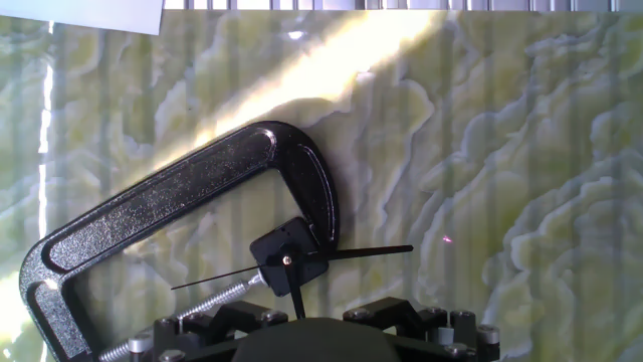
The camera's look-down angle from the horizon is 89 deg.
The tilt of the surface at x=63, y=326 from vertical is 86 deg.
